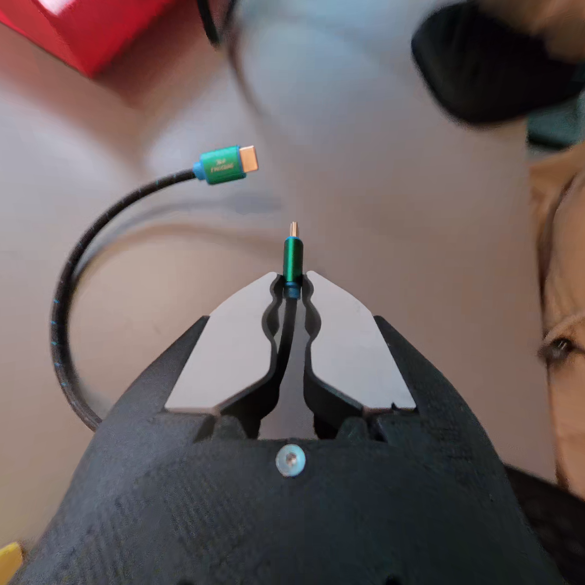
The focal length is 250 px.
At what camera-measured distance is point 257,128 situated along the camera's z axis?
209mm

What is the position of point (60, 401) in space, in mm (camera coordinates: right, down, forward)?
(-152, 71, 161)

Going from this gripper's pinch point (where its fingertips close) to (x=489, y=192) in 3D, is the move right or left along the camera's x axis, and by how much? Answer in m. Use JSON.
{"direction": "right", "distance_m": 0.180}

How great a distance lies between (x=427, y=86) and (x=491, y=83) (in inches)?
2.04

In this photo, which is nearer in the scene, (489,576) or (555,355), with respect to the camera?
(489,576)

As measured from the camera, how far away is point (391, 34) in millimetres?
241

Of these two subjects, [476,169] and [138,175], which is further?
[476,169]

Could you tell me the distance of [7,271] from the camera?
0.170 metres

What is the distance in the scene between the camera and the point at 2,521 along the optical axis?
146 millimetres

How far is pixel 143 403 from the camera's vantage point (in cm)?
6.4

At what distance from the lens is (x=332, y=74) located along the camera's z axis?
22.6 cm

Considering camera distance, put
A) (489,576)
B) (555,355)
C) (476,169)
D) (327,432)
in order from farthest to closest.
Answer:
(476,169) → (555,355) → (327,432) → (489,576)

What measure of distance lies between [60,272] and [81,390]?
84 mm

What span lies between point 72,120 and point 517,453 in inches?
16.95

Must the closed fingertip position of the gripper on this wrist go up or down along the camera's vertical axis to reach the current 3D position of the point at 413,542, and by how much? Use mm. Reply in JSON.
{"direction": "down", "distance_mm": 50}

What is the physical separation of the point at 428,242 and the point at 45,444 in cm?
31.1

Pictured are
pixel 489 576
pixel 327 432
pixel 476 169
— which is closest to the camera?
pixel 489 576

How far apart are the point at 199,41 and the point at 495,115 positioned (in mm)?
275

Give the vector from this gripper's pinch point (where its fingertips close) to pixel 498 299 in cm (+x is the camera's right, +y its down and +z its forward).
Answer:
(17.4, 1.5, 6.3)

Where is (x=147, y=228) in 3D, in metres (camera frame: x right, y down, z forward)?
(-0.110, -0.049, 0.186)

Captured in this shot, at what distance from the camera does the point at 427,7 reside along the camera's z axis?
0.823 ft

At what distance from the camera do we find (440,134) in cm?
22.8

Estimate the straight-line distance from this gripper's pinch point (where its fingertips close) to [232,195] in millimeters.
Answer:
100

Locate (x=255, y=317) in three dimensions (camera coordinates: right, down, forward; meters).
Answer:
(-0.014, 0.010, 0.094)

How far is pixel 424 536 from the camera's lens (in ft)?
0.133

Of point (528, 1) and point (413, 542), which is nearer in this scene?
point (413, 542)

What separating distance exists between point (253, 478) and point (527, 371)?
9.92 inches
